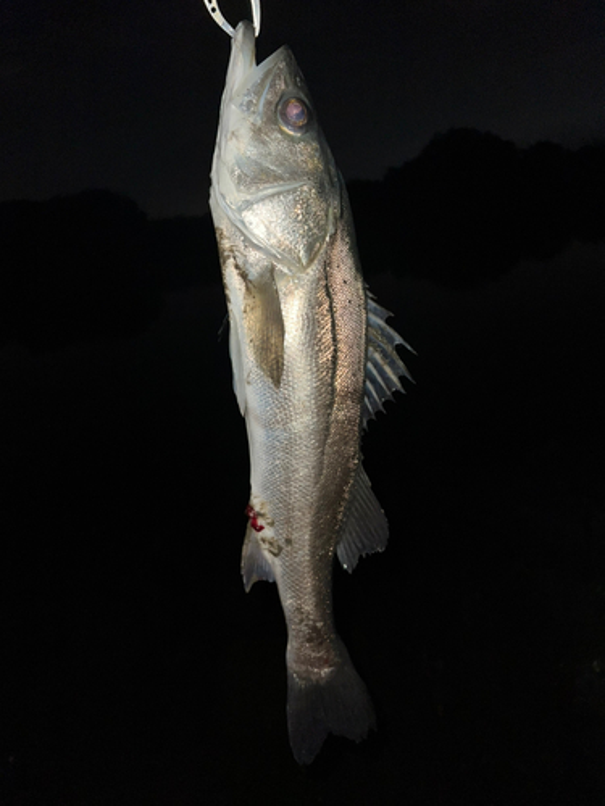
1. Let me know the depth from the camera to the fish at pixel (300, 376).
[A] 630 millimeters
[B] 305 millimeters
[B]
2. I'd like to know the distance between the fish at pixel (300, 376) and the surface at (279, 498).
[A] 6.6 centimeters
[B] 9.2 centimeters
[B]
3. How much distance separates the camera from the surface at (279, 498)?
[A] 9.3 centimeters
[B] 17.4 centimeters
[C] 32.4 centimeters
[C]
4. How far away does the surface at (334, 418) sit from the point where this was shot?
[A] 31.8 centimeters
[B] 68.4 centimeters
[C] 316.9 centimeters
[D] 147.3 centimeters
[A]
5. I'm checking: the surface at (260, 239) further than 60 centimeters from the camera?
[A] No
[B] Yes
[A]
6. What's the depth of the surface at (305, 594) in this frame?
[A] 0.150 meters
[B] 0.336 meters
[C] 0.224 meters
[B]
